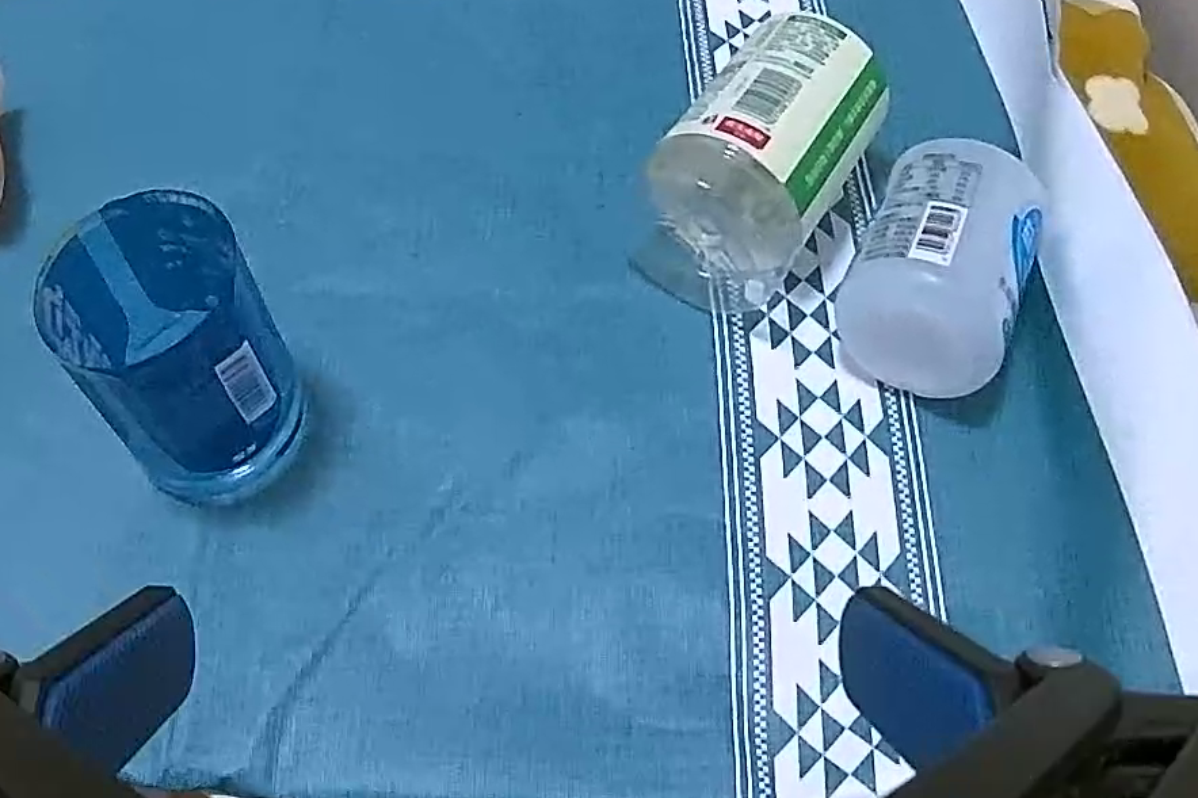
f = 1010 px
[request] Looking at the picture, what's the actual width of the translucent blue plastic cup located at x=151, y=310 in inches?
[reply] 2.3
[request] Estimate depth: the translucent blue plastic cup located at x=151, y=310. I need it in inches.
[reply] 12.3
